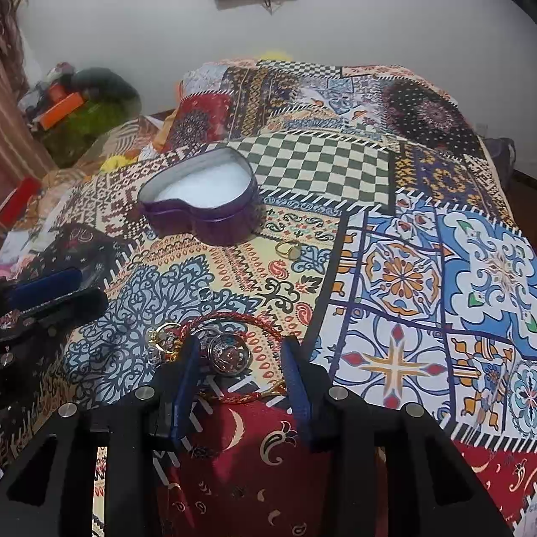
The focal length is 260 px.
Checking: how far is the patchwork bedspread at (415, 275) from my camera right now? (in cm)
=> approx. 14.9cm
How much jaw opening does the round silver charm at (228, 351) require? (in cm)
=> approx. 2.4cm
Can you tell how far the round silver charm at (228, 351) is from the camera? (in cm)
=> approx. 13.6cm
